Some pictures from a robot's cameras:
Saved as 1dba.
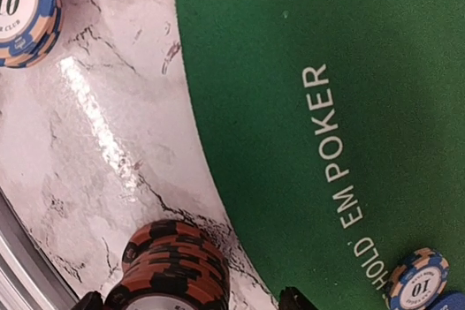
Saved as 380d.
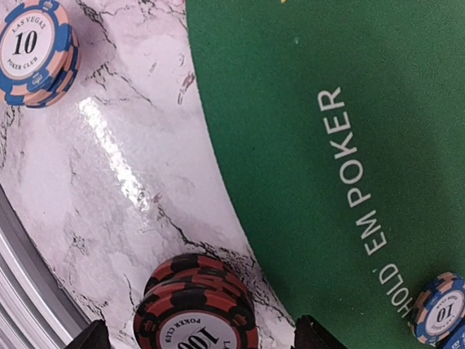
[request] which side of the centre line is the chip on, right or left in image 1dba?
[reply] Right.
